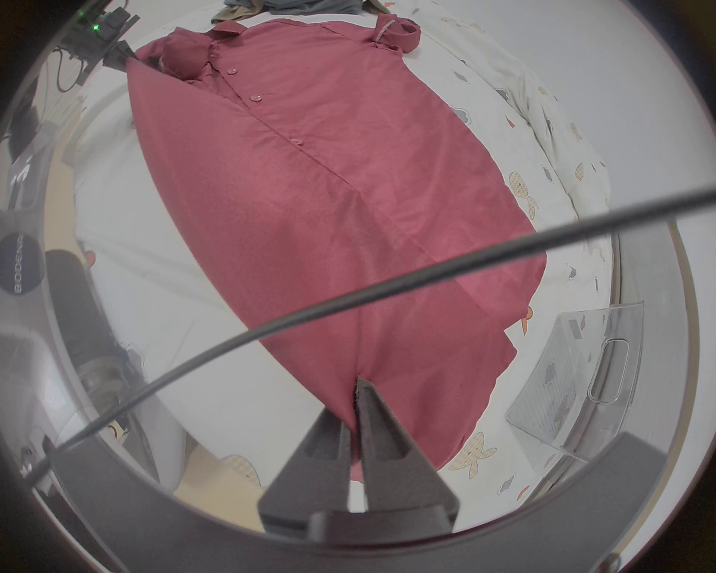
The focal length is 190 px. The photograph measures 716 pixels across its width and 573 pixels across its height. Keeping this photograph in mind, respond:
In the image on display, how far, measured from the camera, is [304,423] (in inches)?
5.45

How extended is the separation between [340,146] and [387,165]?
0.146 ft

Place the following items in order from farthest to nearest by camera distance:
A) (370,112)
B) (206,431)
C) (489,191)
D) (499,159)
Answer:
(499,159)
(489,191)
(370,112)
(206,431)

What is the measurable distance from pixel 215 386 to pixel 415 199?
229 millimetres

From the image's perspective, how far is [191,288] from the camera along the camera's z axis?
0.126 metres

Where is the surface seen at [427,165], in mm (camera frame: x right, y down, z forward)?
(68, -119, 163)

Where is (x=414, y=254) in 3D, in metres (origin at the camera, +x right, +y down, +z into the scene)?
(0.044, -0.025, 0.145)

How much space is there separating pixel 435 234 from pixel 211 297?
190 millimetres

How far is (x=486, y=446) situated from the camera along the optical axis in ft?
0.577

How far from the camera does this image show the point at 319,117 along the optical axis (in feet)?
0.468

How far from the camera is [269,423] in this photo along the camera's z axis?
13.2cm

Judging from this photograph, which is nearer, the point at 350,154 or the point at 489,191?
the point at 350,154

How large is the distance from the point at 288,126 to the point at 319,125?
2.8 cm

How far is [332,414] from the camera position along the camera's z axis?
0.227ft

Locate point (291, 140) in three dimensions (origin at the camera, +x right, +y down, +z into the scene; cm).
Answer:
(-5.5, -12.2, 13.3)

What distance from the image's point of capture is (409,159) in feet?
0.522

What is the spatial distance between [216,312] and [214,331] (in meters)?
0.015

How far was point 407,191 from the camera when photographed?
0.500ft

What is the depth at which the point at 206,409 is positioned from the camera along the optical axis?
4.78 inches

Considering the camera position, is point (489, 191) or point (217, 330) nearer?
point (217, 330)

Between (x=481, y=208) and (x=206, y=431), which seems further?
(x=481, y=208)

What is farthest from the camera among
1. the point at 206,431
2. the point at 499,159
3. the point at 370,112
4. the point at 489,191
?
the point at 499,159

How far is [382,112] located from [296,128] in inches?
3.72
